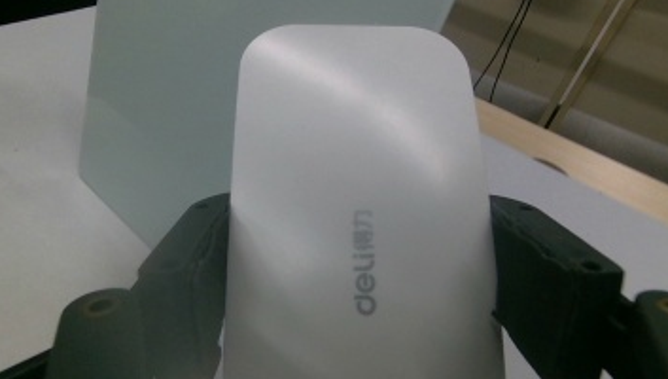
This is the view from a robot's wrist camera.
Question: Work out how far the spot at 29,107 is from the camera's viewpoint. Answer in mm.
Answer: 352 millimeters

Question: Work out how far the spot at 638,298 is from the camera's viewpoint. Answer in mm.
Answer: 66 millimeters

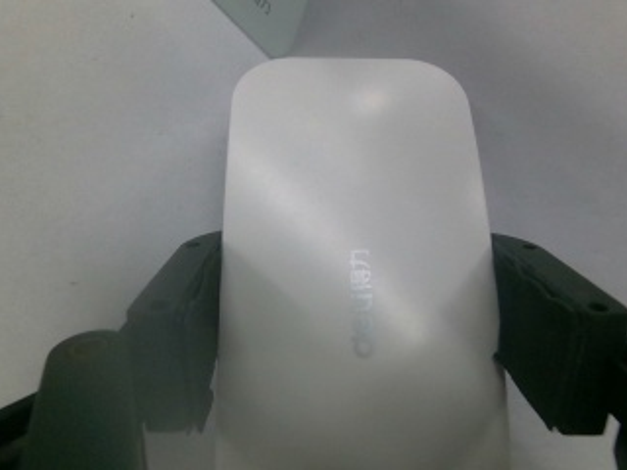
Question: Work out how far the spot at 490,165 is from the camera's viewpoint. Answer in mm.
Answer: 128 millimeters

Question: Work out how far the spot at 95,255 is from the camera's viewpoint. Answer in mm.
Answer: 118 millimeters

